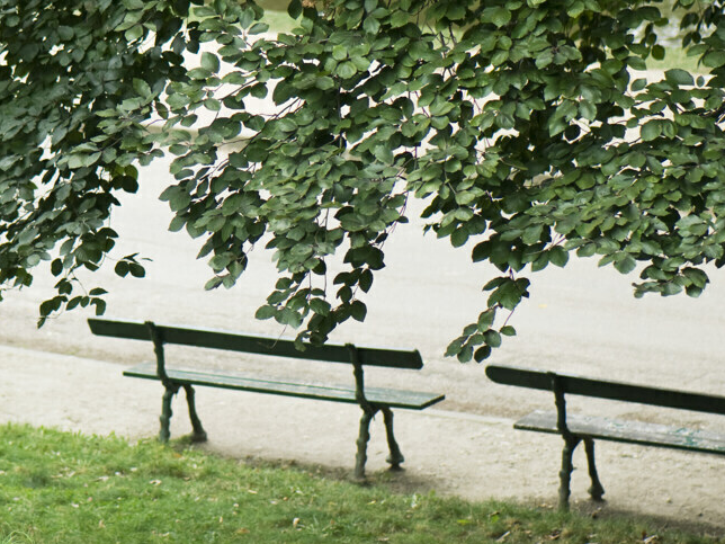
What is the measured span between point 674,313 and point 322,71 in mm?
12346

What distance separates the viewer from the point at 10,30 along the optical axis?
9138mm

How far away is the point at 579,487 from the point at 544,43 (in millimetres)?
7447

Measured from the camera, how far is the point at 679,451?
15.0 metres

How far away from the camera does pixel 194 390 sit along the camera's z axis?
54.3 feet

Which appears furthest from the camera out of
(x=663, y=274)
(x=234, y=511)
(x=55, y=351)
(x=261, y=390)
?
(x=55, y=351)

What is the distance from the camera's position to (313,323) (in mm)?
8630

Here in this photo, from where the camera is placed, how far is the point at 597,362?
17945mm

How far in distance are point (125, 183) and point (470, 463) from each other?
5990 millimetres

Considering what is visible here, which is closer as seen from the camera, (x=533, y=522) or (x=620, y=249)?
(x=620, y=249)

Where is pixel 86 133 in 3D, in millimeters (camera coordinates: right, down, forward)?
(-1048, -525, 9298)

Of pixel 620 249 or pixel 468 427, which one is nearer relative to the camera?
pixel 620 249

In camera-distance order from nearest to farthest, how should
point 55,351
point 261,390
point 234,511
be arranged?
point 234,511
point 261,390
point 55,351

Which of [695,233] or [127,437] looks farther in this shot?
[127,437]

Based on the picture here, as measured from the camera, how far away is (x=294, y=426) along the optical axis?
1615 cm

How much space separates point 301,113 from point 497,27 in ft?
2.43

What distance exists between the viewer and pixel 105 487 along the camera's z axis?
13.0 m

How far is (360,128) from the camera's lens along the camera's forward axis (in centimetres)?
814

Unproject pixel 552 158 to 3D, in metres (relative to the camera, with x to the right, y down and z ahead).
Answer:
(0.62, -0.37, 8.04)

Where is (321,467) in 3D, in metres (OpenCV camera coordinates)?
(-0.25, 1.19, 14.85)

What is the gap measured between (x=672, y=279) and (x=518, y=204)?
2.55ft

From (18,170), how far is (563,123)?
2.34 meters

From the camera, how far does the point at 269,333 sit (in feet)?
58.5
